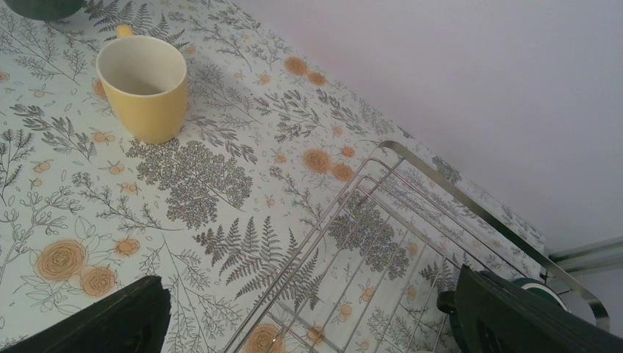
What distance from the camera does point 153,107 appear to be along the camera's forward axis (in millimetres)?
311

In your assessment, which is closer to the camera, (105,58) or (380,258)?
(105,58)

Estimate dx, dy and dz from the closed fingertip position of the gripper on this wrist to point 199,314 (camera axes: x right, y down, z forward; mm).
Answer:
(-117, 102, 222)

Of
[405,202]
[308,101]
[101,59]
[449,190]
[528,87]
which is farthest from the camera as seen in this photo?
[308,101]

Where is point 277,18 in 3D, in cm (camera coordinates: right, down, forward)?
(-5.9, -26.7, 52.1)

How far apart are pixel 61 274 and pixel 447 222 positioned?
474mm

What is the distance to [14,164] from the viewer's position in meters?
0.327

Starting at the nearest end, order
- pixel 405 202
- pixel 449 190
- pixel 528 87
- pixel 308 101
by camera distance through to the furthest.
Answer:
1. pixel 449 190
2. pixel 528 87
3. pixel 405 202
4. pixel 308 101

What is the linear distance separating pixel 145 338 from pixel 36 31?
504 mm

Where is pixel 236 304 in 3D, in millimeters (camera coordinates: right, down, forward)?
(-81, 131, 331)

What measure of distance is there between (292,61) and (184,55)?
0.547 ft

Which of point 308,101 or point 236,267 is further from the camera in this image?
point 308,101

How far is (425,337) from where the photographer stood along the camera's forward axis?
0.378 m

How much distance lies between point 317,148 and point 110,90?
0.260m

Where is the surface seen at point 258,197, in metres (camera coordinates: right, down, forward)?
(-0.068, 0.023, 0.395)

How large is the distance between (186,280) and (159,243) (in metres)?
0.051

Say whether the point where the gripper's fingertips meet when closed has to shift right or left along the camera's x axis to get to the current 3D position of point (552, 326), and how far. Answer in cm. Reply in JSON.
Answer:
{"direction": "right", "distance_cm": 4.6}

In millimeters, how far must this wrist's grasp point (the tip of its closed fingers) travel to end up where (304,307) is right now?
278

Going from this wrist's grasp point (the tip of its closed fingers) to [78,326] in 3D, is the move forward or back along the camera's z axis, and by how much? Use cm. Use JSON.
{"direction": "back", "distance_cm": 3.2}

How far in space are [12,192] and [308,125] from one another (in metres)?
0.349

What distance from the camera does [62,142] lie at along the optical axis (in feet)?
1.156

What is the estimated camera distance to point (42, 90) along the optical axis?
14.64 inches

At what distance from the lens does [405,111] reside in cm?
50.6

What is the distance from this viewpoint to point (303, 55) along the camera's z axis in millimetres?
539

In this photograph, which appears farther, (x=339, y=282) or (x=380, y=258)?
(x=380, y=258)

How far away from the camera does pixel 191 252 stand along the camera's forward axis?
0.341 m

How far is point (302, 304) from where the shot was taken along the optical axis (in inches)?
13.86
